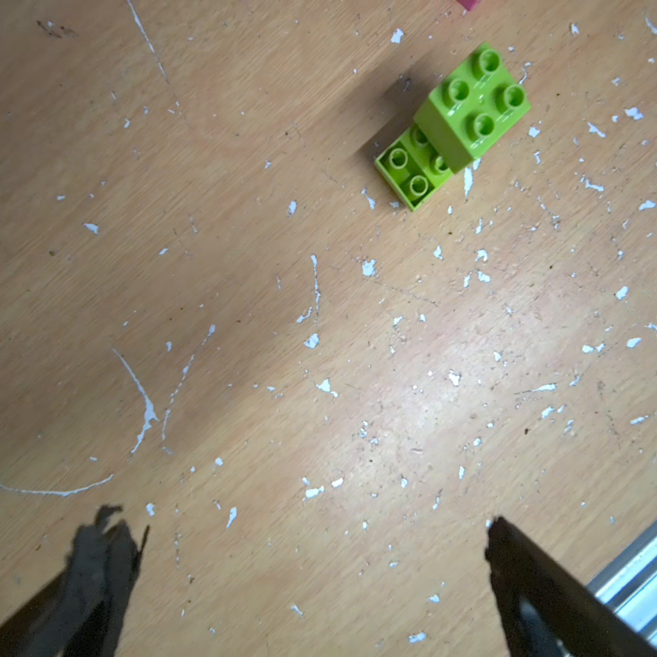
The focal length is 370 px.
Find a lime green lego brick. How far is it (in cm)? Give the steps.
Position in the image: (479, 101)
Opposite edges: (445, 80), (499, 138)
Apparent span = √((499 - 445)² + (138 - 80)²) = 79 px
True span ≈ 3.1 cm
Distance from the camera = focal length × true span / apparent span = 370 × 3.1 / 79 = 14.5 cm
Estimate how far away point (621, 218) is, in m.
0.217
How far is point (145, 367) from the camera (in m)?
0.204
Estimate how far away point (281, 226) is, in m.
0.203
